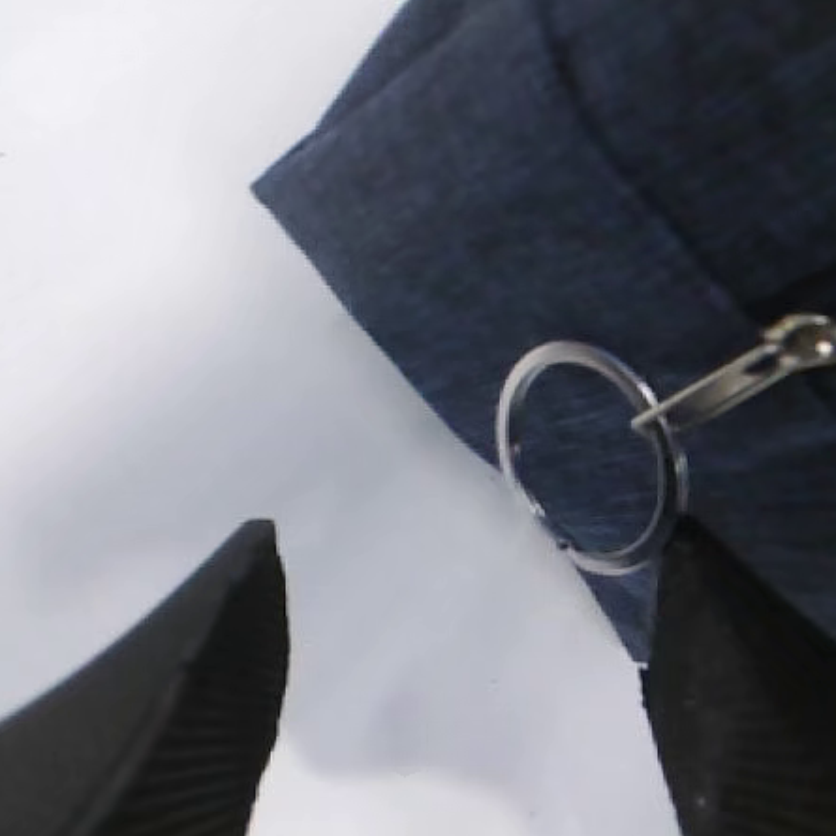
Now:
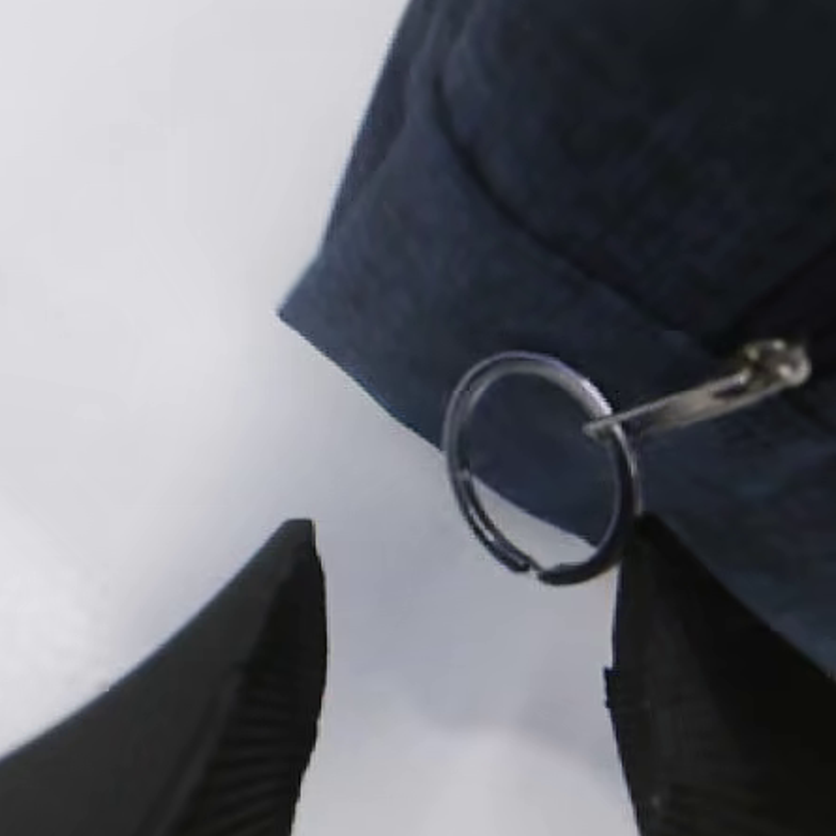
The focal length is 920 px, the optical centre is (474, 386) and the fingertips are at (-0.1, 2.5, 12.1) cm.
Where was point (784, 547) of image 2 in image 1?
[740, 527]
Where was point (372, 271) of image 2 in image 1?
[395, 156]
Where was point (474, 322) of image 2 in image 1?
[502, 229]
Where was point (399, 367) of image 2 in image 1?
[389, 265]
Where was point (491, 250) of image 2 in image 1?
[552, 159]
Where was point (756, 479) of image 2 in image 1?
[736, 453]
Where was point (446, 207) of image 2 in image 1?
[514, 102]
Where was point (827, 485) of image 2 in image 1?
[811, 472]
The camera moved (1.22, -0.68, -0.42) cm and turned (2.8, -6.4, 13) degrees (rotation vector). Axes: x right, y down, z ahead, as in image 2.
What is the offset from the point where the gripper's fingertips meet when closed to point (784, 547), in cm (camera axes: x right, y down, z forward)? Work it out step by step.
Match in image 1: (740, 527)
Lens distortion: small
Without the rotation = (740, 527) rotated by (-2.8, 6.4, -13) degrees = (889, 501)
Parallax in x = 889 - 784 = 105 px
Pixels from centre = 889 - 474 = 415 px
Depth = (focal length * move right - pixels from centre * move ahead) / parallax = (920 * 1.22 - 415 * (-0.42)) / 105 = (1122.4 - (-174.3)) / 105 = 1296.7 / 105 = 12.3 cm
Right of the camera = (x - centre x) * depth / focal length = (784 - 474) * 12.3 / 920 = 4.1 cm
Down from the camera = (y - centre y) * depth / focal length = (547 - 386) * 12.3 / 920 = 2.2 cm
From the fingertips = (right, down, depth) - fingertips = (4.1, 2.2, 12.3) - (-0.1, 2.5, 12.1) = (4.2, -0.3, 0.2) cm
Would the fingertips close on that exact spot? maybe
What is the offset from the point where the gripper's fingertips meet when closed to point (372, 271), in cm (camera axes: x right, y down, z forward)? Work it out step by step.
Match in image 1: (395, 156)
Lens distortion: small
Without the rotation = (395, 156) rotated by (-2.8, 6.4, -13) degrees = (454, 216)
Parallax in x = 454 - 372 = 82 px
Pixels from centre = 454 - 474 = -20 px
Depth = (focal length * move right - pixels from centre * move ahead) / parallax = (920 * 1.22 - (-20) * (-0.42)) / 82 = (1122.4 - 8.4) / 82 = 1114 / 82 = 13.6 cm
Right of the camera = (x - centre x) * depth / focal length = (372 - 474) * 13.6 / 920 = -1.5 cm
Down from the camera = (y - centre y) * depth / focal length = (271 - 386) * 13.6 / 920 = -1.7 cm
From the fingertips = (right, down, depth) - fingertips = (-1.5, -1.7, 13.6) - (-0.1, 2.5, 12.1) = (-1.4, -4.2, 1.5) cm
Would the fingertips close on that exact spot? no
